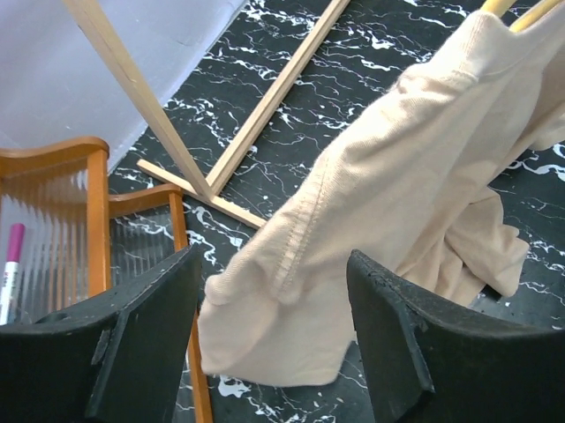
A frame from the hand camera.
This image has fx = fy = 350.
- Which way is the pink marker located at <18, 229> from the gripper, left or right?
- left
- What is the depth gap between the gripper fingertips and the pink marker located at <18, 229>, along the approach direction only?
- 135 millimetres
